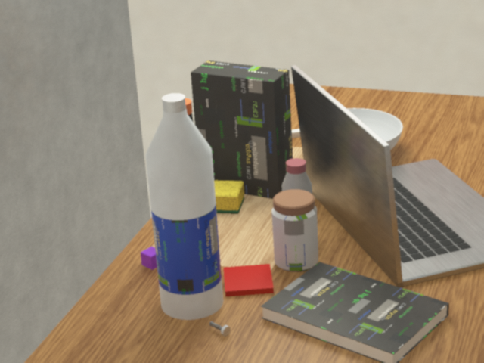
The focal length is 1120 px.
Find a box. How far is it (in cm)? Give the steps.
Location: (245, 122)
Opposite edges: (239, 64), (245, 193)
Size in the image = √((245 - 239)² + (193 - 64)²) = 129 px
Actual size ≈ 21.7 cm
Depth = focal length × actual size / size in the image = 1120 × 21.7 / 129 = 188.4 cm
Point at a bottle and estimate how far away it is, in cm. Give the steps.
Location: (184, 215)
Opposite edges: (172, 94), (195, 318)
Size in the image = √((195 - 172)² + (318 - 94)²) = 225 px
Actual size ≈ 31.6 cm
Depth = focal length × actual size / size in the image = 1120 × 31.6 / 225 = 157.3 cm
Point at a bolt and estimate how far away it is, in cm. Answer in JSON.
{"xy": [223, 329], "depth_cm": 148.9}
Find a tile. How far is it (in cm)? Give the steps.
Location: (248, 280)
Opposite edges: (225, 282), (271, 278)
Size in the image = √((271 - 225)² + (282 - 278)²) = 46 px
Actual size ≈ 6.7 cm
Depth = focal length × actual size / size in the image = 1120 × 6.7 / 46 = 163.1 cm
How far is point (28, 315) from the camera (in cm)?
211.4
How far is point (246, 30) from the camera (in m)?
5.486
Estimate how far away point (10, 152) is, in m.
2.000
